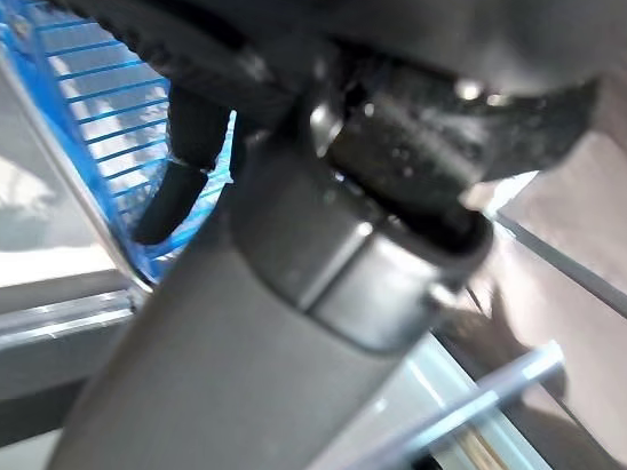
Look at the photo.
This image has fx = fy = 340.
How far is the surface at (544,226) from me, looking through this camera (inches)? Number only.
35.3
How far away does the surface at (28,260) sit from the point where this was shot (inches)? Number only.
24.4
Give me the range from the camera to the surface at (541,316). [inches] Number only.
37.9
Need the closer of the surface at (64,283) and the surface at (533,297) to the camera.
surface at (64,283)
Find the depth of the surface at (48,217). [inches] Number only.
23.5
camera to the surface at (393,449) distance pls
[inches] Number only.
20.6
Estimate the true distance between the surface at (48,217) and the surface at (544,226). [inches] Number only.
43.2
